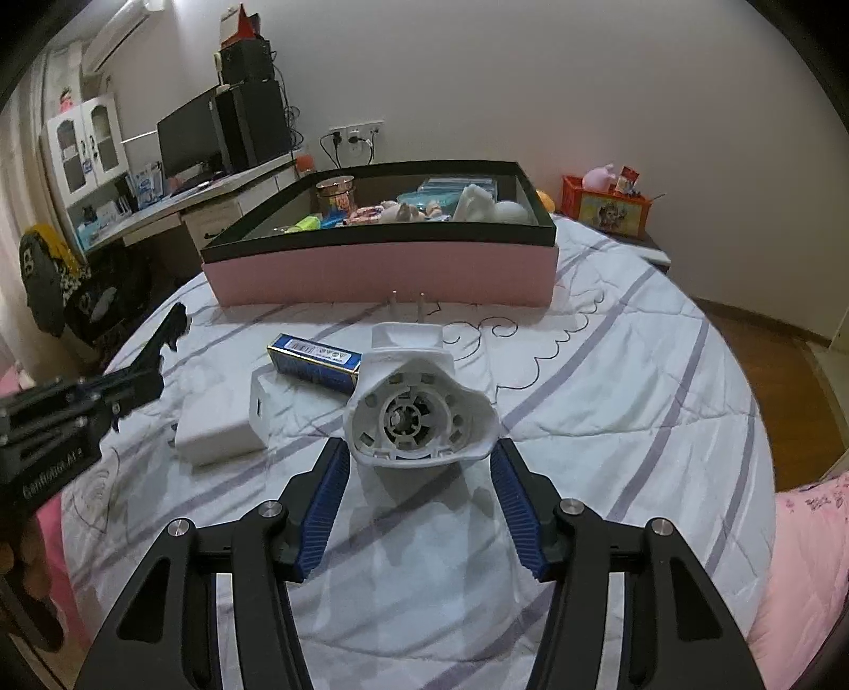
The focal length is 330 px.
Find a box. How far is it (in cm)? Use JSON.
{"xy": [331, 367], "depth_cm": 16.3}
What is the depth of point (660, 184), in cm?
93.5
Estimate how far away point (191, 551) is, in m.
0.055
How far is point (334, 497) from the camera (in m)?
0.098
